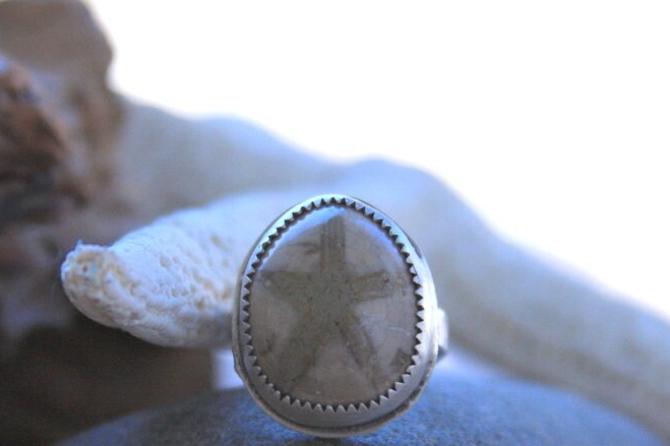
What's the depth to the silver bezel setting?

I'd say 11.9cm.

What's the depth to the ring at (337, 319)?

I'd say 11.7cm.

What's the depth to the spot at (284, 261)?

I'd say 11.7cm.

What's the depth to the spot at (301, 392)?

I'd say 11.9cm.

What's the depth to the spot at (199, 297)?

I'd say 13.1cm.

